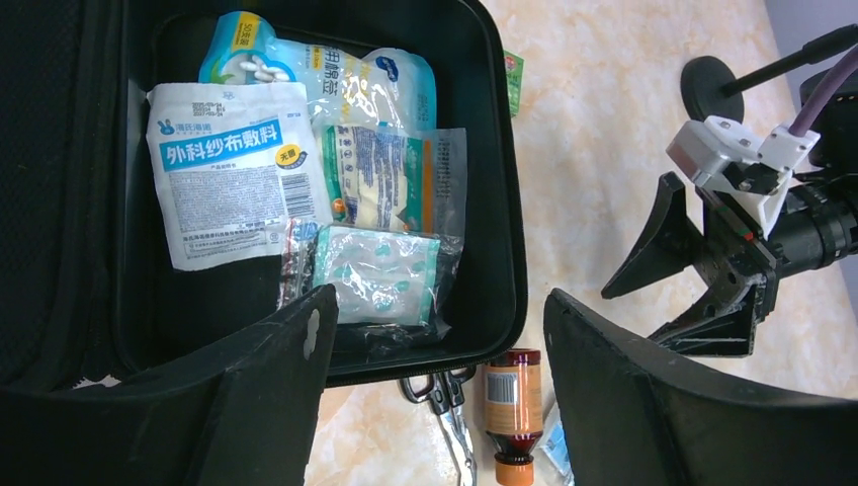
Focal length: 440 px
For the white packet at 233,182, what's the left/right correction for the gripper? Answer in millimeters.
Something like 127mm to the left.
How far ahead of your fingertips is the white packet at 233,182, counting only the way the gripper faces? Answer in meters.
Roughly 0.122m ahead of the tips.
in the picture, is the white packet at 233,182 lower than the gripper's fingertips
No.
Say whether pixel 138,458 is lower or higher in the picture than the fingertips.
Pixel 138,458 is lower in the picture.
